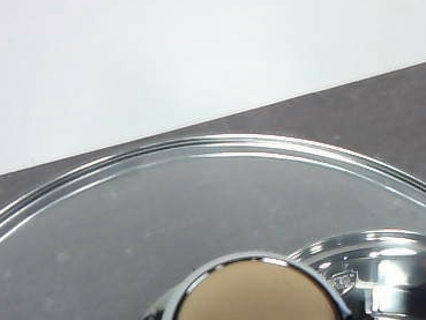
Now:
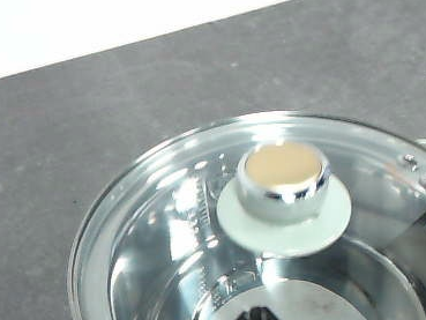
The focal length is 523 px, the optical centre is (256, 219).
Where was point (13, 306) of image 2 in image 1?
out of view
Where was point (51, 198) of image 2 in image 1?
[173, 265]
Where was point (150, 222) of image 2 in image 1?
hidden
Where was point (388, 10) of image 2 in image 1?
out of view
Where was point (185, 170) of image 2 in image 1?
hidden
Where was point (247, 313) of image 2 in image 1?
on the gripper
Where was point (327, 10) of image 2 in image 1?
out of view
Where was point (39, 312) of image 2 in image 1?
out of view
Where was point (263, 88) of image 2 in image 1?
hidden
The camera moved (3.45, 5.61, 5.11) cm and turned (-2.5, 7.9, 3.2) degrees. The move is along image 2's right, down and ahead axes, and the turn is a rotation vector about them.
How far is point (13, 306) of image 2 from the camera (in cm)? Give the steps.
Same point in image 1: out of view, so can't triangulate
Depth by eye ≈ 44.4 cm
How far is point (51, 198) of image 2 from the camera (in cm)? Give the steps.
Same point in image 1: (173, 265)
Lens distortion: small
Without the rotation = (173, 265) rotated by (2.5, -7.9, -3.2) degrees = (100, 250)
Shift in y = 250 − 198 = 52 px
Pixels from centre = 250 − 219 = 31 px
Depth = (focal length × move down − pixels from centre × move ahead) ÷ shift = (523 × 5.61 − 31 × 5.11) ÷ 52 = (2934.03 − 158.41) ÷ 52 = 2775.62 ÷ 52 = 53.4 cm
